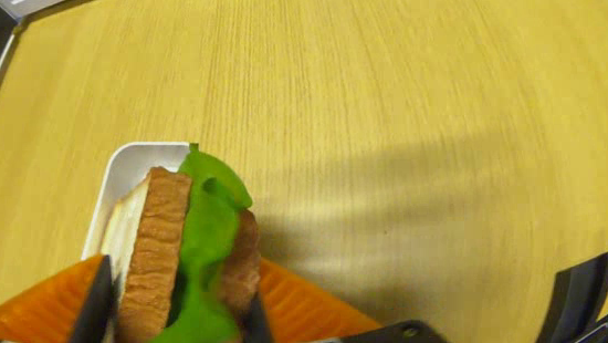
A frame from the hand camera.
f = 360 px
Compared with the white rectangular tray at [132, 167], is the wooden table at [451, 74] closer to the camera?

nope

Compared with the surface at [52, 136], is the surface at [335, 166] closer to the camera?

yep

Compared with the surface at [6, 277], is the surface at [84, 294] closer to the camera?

yep

